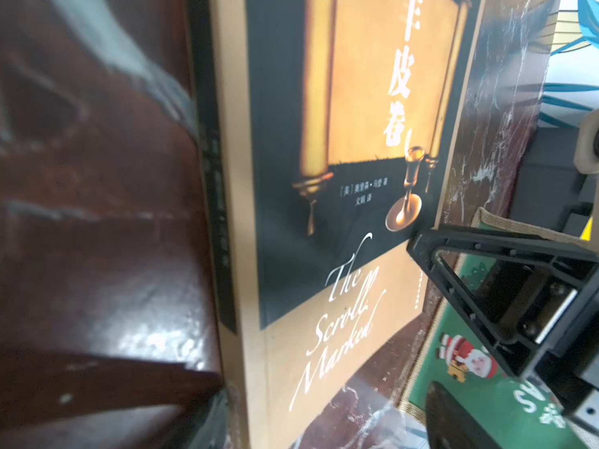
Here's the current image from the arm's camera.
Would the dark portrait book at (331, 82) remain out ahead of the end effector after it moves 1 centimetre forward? yes
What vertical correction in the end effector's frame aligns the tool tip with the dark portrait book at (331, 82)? up: 91 mm
